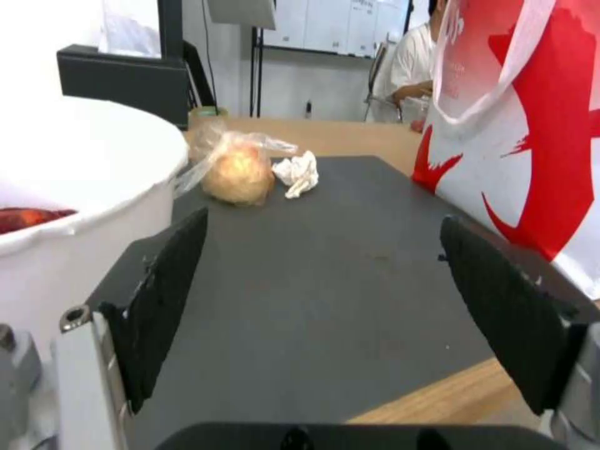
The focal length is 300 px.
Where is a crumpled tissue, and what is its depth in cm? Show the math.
Position in the image: (300, 175)
Opposite edges: (281, 182), (317, 165)
Span in pixels = sqrt((317 - 281)^2 + (182 - 165)^2) = 40 px
True span ≈ 5.3 cm
Depth = focal length * true span / span in pixels = 300 * 5.3 / 40 = 39.8 cm
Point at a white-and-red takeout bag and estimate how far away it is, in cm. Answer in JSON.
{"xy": [537, 125], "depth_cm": 31.9}
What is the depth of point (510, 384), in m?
0.228
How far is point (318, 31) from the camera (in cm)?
285.5
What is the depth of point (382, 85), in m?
2.217
